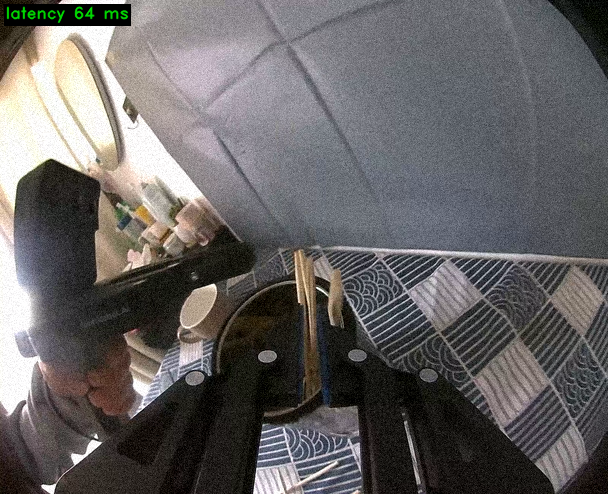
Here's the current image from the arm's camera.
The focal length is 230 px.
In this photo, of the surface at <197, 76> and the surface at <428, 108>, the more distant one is the surface at <197, 76>.
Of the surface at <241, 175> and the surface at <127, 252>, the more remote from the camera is the surface at <127, 252>.
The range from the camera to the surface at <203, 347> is 40.6 centimetres.
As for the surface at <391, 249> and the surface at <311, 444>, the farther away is the surface at <391, 249>.
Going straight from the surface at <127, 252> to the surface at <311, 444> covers 106.4 centimetres.
